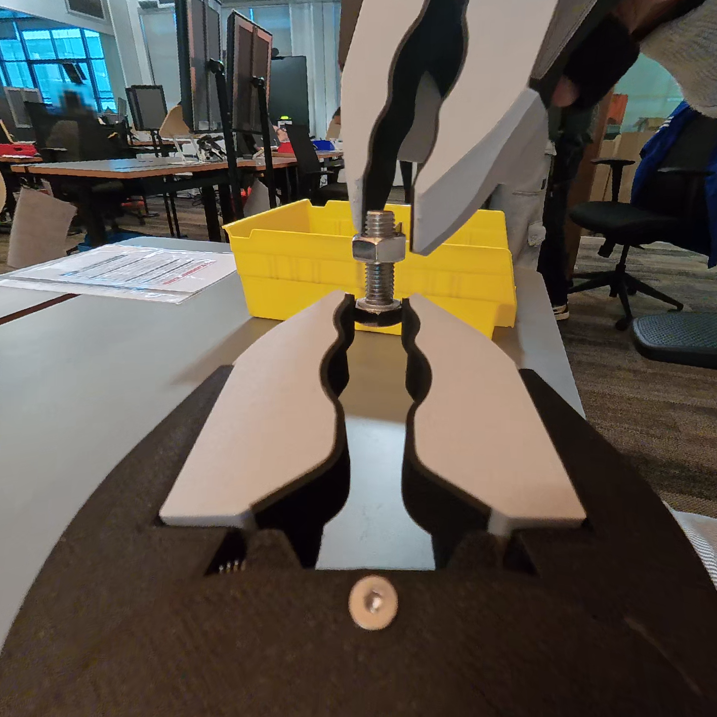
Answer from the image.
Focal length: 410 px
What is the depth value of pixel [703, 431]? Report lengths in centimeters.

138.7 centimeters

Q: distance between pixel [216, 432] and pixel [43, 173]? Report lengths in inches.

108.2 inches

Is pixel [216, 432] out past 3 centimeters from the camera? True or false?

true

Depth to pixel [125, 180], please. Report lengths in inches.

86.1 inches

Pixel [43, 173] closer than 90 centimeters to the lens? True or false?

false

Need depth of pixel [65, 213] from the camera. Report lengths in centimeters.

237.4 centimeters

